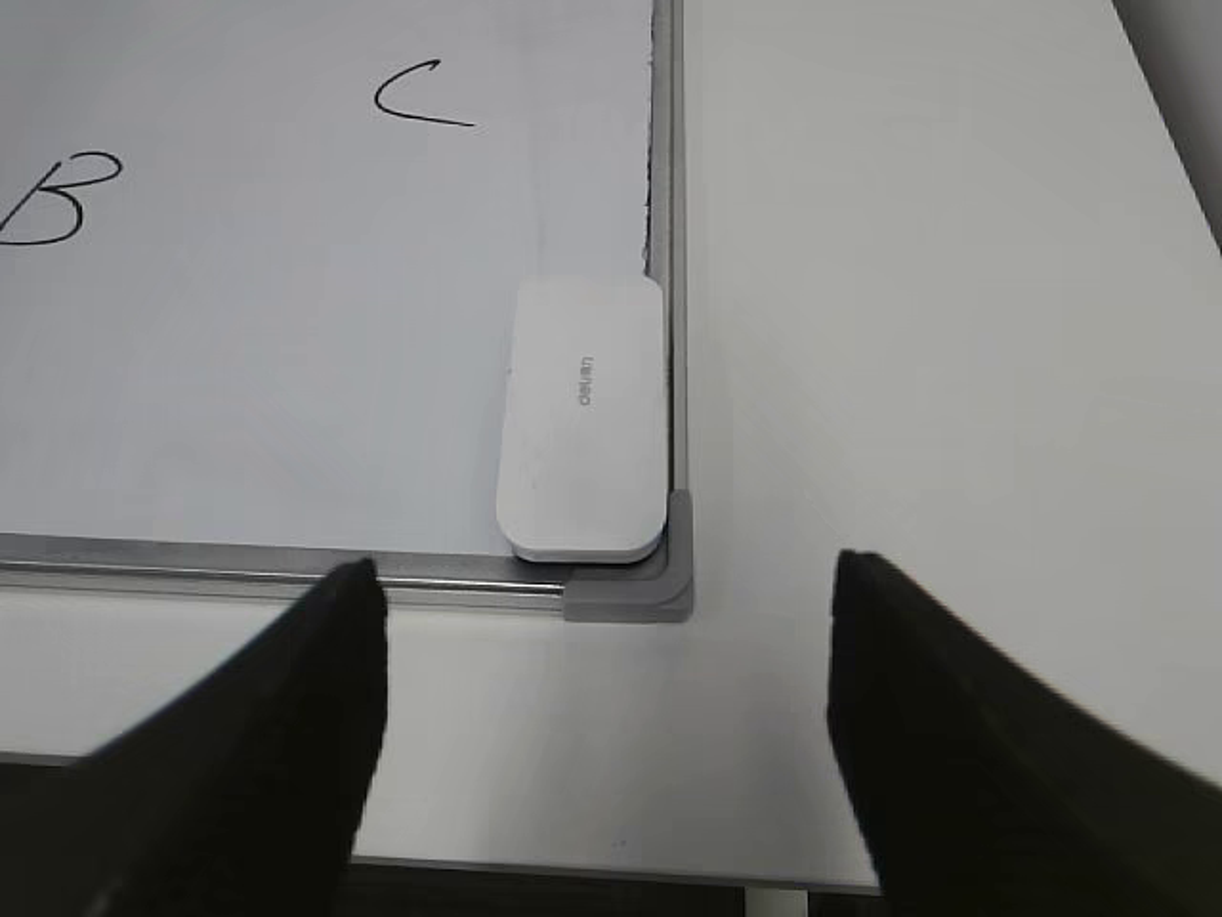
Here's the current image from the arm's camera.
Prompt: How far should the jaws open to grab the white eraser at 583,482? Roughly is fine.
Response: 6 cm

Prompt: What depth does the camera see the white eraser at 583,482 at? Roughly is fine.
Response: 33 cm

